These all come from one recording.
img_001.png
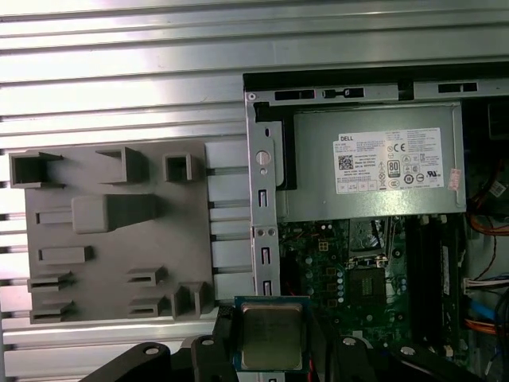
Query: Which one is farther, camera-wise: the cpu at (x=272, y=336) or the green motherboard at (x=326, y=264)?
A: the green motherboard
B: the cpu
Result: A
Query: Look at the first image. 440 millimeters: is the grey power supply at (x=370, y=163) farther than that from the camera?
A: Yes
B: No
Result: B
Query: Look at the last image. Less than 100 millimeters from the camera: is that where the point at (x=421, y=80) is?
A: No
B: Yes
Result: A
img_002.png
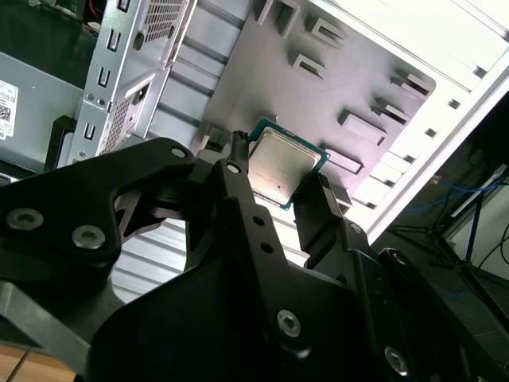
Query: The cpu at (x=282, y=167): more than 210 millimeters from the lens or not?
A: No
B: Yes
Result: A
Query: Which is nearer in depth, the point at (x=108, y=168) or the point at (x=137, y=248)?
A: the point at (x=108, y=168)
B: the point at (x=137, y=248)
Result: A
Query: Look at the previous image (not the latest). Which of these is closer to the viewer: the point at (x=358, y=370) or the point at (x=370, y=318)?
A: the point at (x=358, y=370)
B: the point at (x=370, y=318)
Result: A
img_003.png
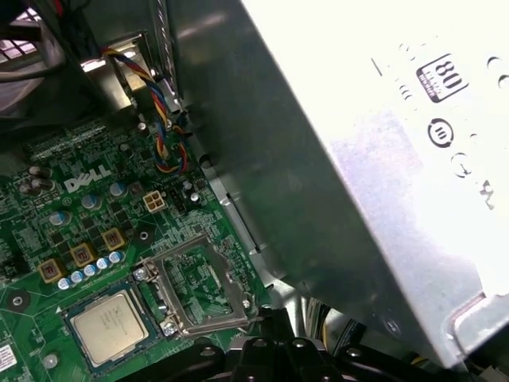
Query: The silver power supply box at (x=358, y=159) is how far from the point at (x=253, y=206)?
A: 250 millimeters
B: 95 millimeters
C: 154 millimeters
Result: B
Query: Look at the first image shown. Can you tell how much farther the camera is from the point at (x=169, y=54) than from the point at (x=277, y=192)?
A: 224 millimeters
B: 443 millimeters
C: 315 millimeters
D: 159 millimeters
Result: D
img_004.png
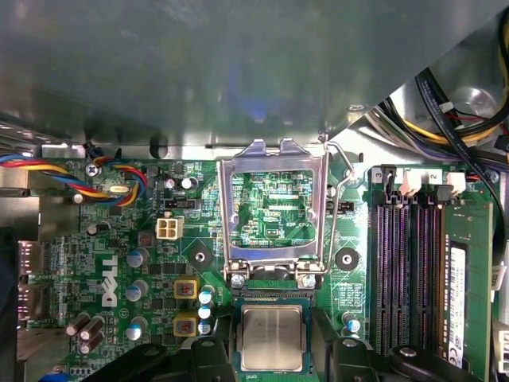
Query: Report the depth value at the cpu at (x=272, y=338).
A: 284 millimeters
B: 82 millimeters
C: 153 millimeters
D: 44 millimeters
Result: C
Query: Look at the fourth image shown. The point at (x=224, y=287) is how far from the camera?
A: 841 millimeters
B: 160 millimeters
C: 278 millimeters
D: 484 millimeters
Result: B
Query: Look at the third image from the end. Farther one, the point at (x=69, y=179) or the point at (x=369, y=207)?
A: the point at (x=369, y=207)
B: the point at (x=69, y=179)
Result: A
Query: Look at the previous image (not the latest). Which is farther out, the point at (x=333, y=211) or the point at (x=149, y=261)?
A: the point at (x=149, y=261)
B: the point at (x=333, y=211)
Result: A
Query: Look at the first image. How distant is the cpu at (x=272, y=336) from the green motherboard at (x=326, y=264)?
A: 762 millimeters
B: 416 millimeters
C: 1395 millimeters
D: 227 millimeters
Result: D
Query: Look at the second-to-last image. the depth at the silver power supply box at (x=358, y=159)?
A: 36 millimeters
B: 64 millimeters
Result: B
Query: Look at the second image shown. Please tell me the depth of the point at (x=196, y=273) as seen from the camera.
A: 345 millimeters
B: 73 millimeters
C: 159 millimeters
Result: B
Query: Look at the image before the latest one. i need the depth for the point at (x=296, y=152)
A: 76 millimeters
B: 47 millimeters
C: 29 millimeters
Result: A
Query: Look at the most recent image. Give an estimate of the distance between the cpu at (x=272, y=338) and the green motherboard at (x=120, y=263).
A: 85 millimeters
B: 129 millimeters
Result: A
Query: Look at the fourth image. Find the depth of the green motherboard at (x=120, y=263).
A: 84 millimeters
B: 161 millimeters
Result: B
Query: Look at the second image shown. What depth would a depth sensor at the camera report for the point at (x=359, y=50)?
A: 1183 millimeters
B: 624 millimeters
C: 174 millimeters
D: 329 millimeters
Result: D
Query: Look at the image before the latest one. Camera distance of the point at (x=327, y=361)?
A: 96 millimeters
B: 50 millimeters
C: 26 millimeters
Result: A
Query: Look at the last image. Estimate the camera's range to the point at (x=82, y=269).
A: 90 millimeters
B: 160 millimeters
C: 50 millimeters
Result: B
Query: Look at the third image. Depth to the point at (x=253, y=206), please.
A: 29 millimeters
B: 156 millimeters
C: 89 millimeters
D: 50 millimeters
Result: B
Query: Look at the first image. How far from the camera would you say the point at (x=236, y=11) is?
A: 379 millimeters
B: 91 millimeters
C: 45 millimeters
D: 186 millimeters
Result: A
